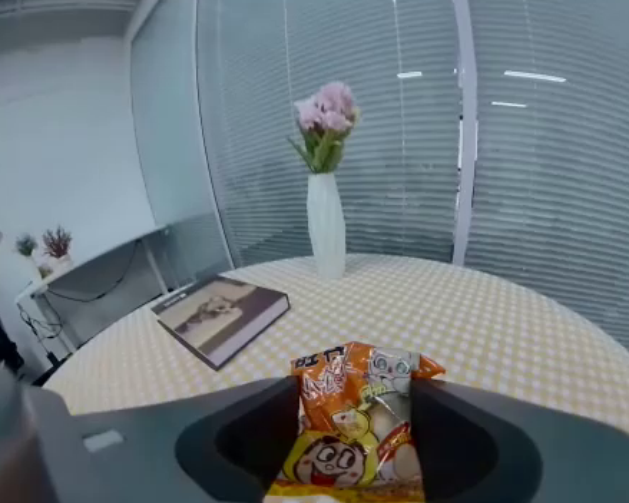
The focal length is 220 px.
What's the z-distance of the surface at column 400, row 175 from the camera?
~561 millimeters.

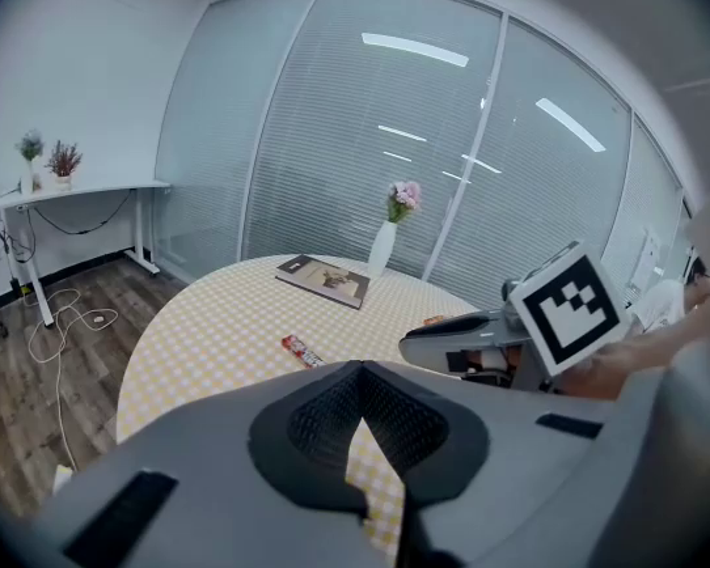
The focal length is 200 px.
What's the z-distance of the surface at column 408, row 128 from the camera?
~746 millimeters.

